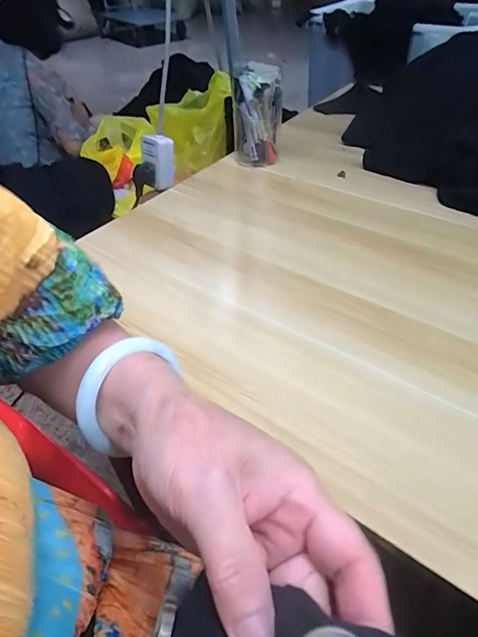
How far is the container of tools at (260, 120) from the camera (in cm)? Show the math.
Edge pixels: (257, 62), (257, 167)
True size ~ 18.4 cm
Apparent size = 167 - 62 = 105 px
Focal length ~ 400 px
Depth = focal length * true size / apparent size = 400 * 18.4 / 105 = 70.1 cm
